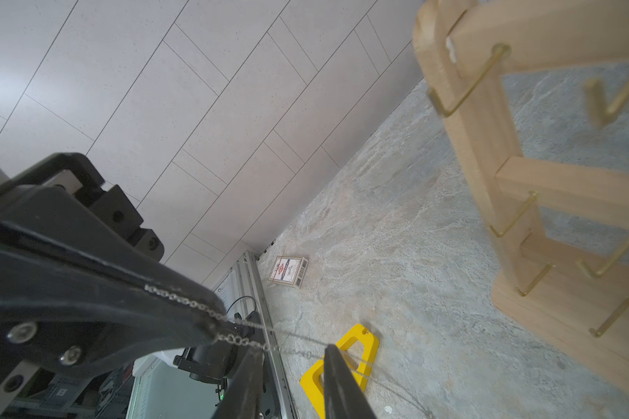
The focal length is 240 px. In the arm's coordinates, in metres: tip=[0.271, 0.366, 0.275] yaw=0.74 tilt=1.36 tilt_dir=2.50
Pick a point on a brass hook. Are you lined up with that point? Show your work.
Brass hook: pixel (501, 49)
Spot straight below the gripper: below the image
Gap right in the image ≈ 0.114 m
Gap up in the image ≈ 0.072 m
Image right, in the arm's axes = (cos(yaw), sin(yaw)) = (cos(0.74), sin(0.74)) = (0.738, 0.674)
Image up, in the arm's axes = (-sin(yaw), cos(yaw)) = (-0.674, 0.738)
Move = gap right × image right + gap up × image up = 0.114 × (0.738, 0.674) + 0.072 × (-0.674, 0.738) = (0.036, 0.130) m
Target = tip + move = (0.271, 0.366) + (0.036, 0.130) = (0.307, 0.496) m
Distance to move = √(0.036² + 0.130²) = 0.135 m
Lined up (within 0.02 m)? 0.135 ≥ 0.02, so no
